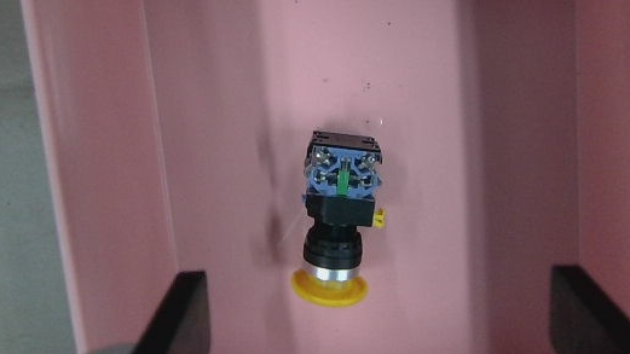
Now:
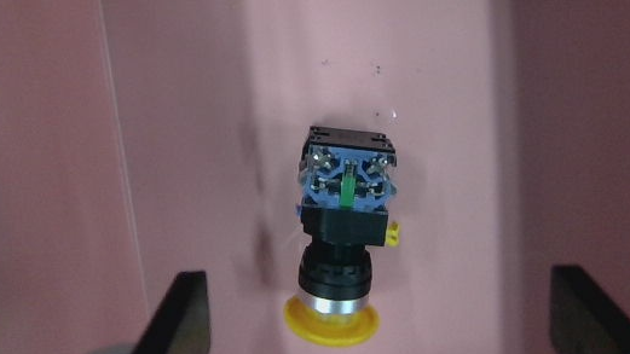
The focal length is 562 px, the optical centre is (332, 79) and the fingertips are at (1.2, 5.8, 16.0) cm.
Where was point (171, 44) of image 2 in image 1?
[202, 65]
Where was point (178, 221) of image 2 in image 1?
[205, 208]
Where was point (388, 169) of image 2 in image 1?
[375, 165]
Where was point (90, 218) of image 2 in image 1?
[140, 205]
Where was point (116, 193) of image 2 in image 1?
[157, 186]
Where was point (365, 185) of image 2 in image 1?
[357, 178]
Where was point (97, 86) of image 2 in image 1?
[144, 97]
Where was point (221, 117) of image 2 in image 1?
[242, 123]
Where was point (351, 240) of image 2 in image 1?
[346, 222]
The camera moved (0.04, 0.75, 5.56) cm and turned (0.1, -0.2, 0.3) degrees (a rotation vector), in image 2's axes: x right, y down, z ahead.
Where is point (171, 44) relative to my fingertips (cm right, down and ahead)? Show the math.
Same point in image 1: (202, 65)
Lens distortion: small
Corrected for the turn = (202, 65) rotated by (-0.1, 0.2, -0.3) degrees = (204, 67)
Shift in x = 204 − 171 = 33 px
Pixels from centre = 204 − 332 = -128 px
Depth = (focal length × move right − pixels from centre × move ahead) / shift = (562 × 0.04 − (-128) × 5.56) / 33 = (22.48 − (-711.68)) / 33 = 734.16 / 33 = 22.2 cm
Right of the camera = (x − centre x) × depth / focal length = (171 − 332) × 22.2 / 562 = -6.4 cm
Down from the camera = (y − centre y) × depth / focal length = (44 − 79) × 22.2 / 562 = -1.4 cm
From the fingertips = (right, down, depth) − fingertips = (-6.4, -1.4, 22.2) − (1.2, 5.8, 16.0) = (-7.6, -7.2, 6.2) cm
If I closed now, would that point be between the fingertips? no
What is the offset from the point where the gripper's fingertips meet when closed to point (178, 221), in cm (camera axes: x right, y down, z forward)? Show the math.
Same point in image 1: (205, 208)
Lens distortion: small
Corrected for the turn = (205, 208) rotated by (-0.1, 0.2, -0.3) degrees = (208, 210)
Shift in x = 208 − 178 = 30 px
Pixels from centre = 208 − 332 = -124 px
Depth = (focal length × move right − pixels from centre × move ahead) / shift = (562 × 0.04 − (-124) × 5.56) / 30 = (22.48 − (-689.44)) / 30 = 711.92 / 30 = 23.7 cm
Right of the camera = (x − centre x) × depth / focal length = (178 − 332) × 23.7 / 562 = -6.5 cm
Down from the camera = (y − centre y) × depth / focal length = (221 − 79) × 23.7 / 562 = 6.0 cm
From the fingertips = (right, down, depth) − fingertips = (-6.5, 6.0, 23.7) − (1.2, 5.8, 16.0) = (-7.7, 0.2, 7.7) cm
If I closed now, would that point be between the fingertips? no
